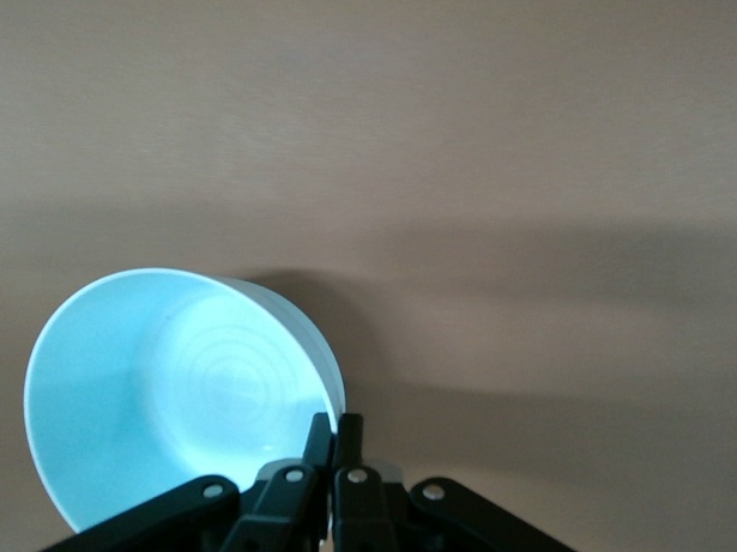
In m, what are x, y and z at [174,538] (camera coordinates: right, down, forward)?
(-0.041, 0.055, 0.097)

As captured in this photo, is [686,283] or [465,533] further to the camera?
[686,283]

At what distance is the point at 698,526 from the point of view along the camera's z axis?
7.28 inches

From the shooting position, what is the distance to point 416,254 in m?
0.184

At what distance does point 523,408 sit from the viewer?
0.188 metres

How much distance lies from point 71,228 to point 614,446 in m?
0.250

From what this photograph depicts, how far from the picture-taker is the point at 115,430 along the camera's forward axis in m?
0.176

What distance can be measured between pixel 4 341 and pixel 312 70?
19.6 centimetres

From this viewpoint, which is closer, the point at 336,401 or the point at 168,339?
the point at 336,401

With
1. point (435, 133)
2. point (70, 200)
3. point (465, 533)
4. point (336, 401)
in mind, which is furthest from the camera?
point (70, 200)

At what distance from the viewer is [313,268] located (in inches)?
7.55

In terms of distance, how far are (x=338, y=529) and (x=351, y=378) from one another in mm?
105

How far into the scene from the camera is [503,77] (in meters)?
0.168

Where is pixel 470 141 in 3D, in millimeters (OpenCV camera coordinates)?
(38, -51, 174)

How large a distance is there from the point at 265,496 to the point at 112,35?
0.620 feet

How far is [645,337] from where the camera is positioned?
0.176 m

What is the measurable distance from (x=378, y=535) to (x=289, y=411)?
101 millimetres

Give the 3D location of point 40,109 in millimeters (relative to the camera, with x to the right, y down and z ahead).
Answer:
(-142, -72, 200)

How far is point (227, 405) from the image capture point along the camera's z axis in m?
0.189

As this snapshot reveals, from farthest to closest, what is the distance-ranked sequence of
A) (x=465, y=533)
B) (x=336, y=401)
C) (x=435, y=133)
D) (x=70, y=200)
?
(x=70, y=200) > (x=435, y=133) > (x=336, y=401) > (x=465, y=533)

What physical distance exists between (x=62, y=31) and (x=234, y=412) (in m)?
0.174

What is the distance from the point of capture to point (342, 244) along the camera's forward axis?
7.40 inches
